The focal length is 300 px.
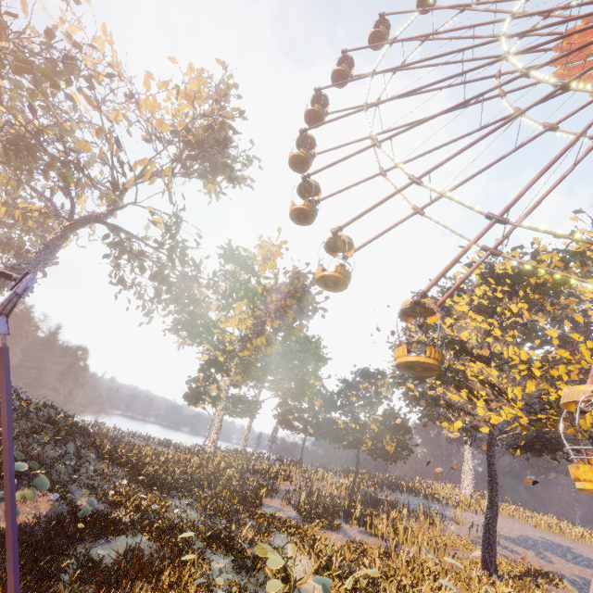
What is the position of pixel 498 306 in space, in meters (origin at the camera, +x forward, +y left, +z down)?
(20.16, -13.76, 0.66)

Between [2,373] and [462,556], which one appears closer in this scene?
[2,373]

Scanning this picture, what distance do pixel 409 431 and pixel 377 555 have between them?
13.0 meters

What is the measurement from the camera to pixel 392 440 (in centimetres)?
2719

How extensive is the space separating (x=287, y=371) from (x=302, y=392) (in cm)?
358

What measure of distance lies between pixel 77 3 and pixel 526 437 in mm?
39379

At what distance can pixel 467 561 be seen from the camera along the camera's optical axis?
720 inches

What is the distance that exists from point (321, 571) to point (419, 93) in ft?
92.6

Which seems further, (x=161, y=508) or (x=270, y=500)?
(x=270, y=500)

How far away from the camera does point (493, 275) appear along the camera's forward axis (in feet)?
65.3

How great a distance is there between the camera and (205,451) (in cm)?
3419

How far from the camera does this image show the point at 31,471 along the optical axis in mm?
12977

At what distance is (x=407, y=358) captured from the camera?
10453 mm

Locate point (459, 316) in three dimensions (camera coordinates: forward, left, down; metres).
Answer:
(20.98, -11.51, 1.41)

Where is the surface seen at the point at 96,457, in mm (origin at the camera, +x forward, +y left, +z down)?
(16953, 11417, 9192)

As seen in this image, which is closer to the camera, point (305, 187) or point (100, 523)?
point (100, 523)

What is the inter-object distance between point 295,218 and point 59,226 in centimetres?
1687

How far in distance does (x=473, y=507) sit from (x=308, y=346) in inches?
1010

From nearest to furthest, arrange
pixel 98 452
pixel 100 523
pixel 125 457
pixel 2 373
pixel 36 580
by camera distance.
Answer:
pixel 2 373 < pixel 36 580 < pixel 100 523 < pixel 98 452 < pixel 125 457

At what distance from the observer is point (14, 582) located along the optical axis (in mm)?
4328

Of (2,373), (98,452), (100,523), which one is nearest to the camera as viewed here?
(2,373)

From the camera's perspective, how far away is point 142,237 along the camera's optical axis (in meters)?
29.9

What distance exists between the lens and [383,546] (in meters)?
18.1
